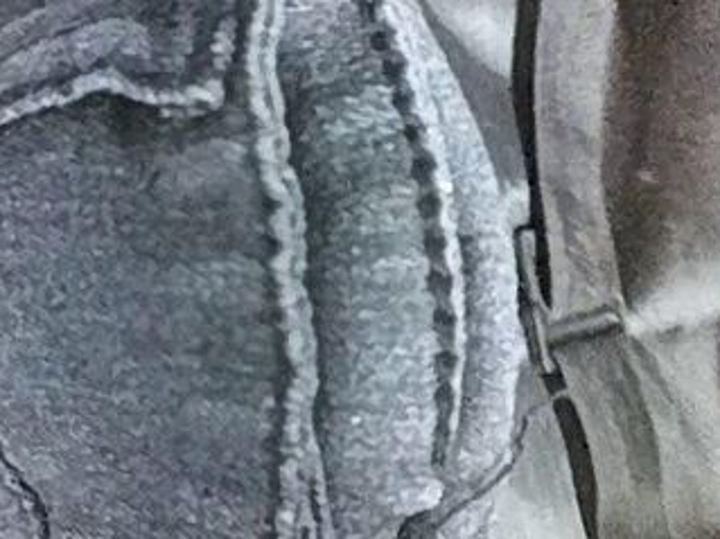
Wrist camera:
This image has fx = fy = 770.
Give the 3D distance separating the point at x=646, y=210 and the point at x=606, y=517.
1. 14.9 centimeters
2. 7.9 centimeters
2
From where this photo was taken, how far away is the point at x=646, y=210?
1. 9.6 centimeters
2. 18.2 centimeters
2
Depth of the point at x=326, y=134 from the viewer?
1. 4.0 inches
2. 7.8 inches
1
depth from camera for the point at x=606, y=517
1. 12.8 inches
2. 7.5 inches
2
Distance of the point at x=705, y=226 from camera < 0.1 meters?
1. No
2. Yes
1
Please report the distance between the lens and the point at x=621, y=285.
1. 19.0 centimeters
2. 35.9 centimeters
1
